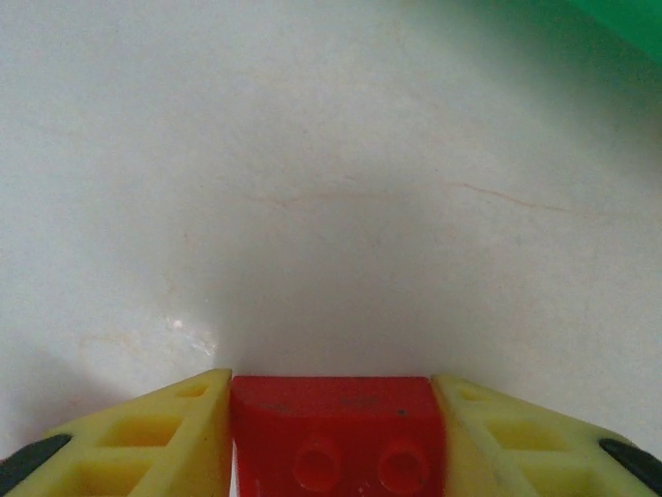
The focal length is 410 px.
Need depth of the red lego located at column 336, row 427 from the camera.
Somewhere near 80 mm.
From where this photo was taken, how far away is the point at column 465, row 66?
Close to 89 mm.
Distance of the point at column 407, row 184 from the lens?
Somewhere near 92 mm.
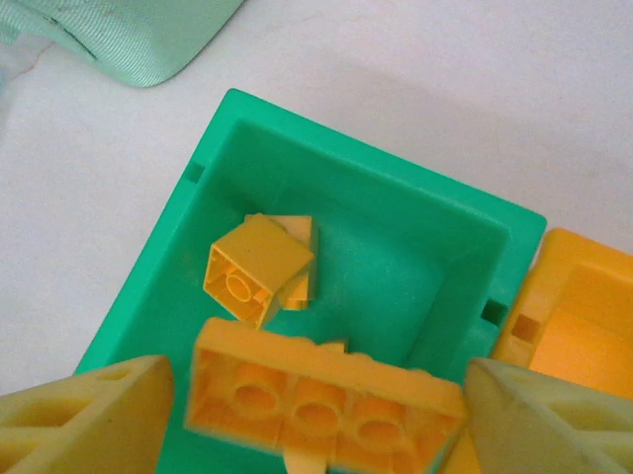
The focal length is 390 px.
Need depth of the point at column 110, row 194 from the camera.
Somewhere near 232 mm.
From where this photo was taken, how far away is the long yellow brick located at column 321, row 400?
Close to 87 mm.
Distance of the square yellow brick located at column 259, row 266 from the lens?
Somewhere near 153 mm.
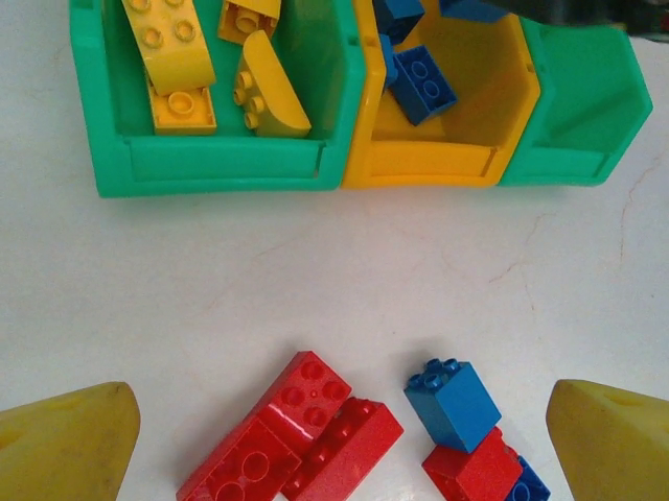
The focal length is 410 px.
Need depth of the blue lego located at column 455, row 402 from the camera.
Somewhere near 226 mm.
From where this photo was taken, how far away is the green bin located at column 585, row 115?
Close to 332 mm.
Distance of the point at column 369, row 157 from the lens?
Somewhere near 225 mm.
